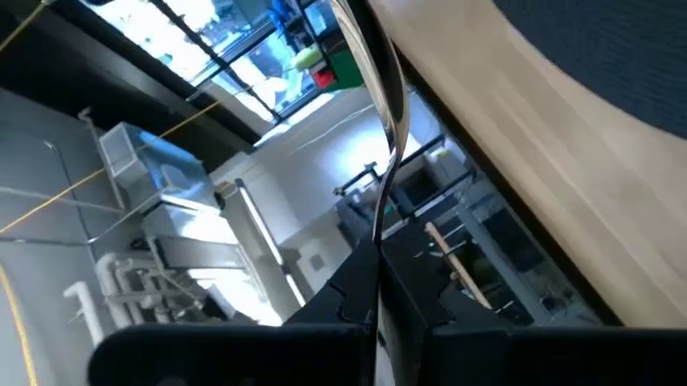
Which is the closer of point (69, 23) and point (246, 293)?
point (69, 23)

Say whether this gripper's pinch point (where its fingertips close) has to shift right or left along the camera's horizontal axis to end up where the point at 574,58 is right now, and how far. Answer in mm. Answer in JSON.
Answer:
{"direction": "right", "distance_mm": 143}

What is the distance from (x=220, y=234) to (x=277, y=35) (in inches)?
92.54

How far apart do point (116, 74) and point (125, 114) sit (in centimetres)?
50.4

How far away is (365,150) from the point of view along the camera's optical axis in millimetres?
4441

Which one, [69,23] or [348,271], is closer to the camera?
[348,271]

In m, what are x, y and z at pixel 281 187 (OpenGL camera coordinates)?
(-0.859, 0.121, -4.600)

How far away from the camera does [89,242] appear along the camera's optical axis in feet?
9.318

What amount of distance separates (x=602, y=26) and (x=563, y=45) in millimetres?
36

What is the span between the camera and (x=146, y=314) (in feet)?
8.796

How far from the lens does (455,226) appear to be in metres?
3.149

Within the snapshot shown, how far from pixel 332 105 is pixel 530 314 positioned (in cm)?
348.4

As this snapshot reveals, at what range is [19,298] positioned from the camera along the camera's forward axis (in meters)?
2.190

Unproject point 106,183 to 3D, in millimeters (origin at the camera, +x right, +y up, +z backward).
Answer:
(-2336, 121, -3353)

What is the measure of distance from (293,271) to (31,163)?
102.39 inches

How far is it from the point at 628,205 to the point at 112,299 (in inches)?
120.41

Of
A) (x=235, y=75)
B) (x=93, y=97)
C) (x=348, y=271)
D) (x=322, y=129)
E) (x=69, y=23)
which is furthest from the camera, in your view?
(x=322, y=129)

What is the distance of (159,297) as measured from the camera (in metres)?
2.793

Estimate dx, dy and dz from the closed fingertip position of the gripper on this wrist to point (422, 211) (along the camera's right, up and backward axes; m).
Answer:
(0.713, -0.129, -3.224)

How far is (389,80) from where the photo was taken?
0.095m

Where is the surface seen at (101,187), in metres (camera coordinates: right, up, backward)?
(-2.333, 0.087, -3.274)

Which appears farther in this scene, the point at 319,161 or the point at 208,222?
the point at 319,161

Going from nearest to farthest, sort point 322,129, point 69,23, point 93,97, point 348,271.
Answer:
point 348,271, point 69,23, point 93,97, point 322,129

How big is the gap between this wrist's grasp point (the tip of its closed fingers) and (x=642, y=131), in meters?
0.219

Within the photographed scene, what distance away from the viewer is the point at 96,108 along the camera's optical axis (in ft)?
11.430

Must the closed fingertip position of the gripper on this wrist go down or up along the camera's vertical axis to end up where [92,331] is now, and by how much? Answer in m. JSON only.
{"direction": "down", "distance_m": 0.903}

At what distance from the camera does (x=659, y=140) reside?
0.213 m
